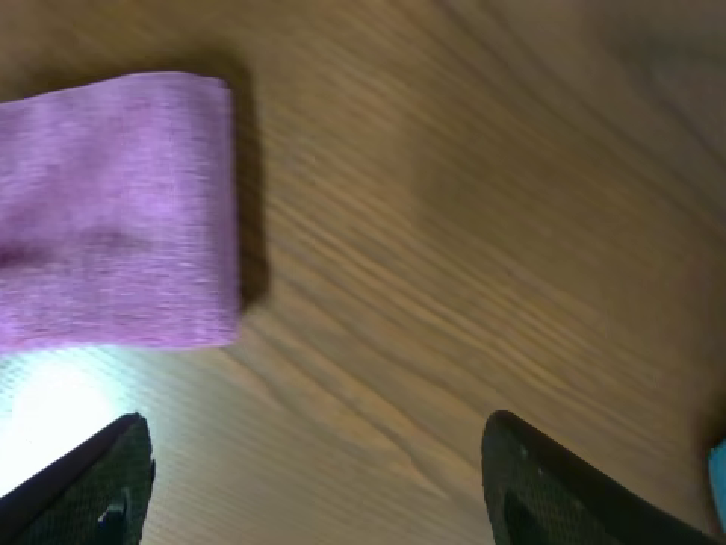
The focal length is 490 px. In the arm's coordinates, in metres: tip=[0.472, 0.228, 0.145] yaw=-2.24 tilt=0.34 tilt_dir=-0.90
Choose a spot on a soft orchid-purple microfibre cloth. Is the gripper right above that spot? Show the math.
Soft orchid-purple microfibre cloth: at (40, 221)
Going straight down, the gripper lands at: (287, 309)
Error right in the picture: about -0.103 m
Error up in the picture: about 0.043 m
Picture right, in the arm's axes = (cos(yaw), sin(yaw)) = (cos(-2.24), sin(-2.24)) = (-0.620, -0.784)
Picture up, in the arm's axes = (-sin(yaw), cos(yaw)) = (0.784, -0.620)
Move = error right * picture right + error up * picture up = -0.103 * (-0.620, -0.784) + 0.043 * (0.784, -0.620) = (0.098, 0.054) m
Goal = tip + move = (0.472, 0.228) + (0.098, 0.054) = (0.570, 0.282) m
Distance to move = sqrt(0.098^2 + 0.054^2) = 0.112 m
Lined up (within 0.02 m)? 0.112 >= 0.02, so no
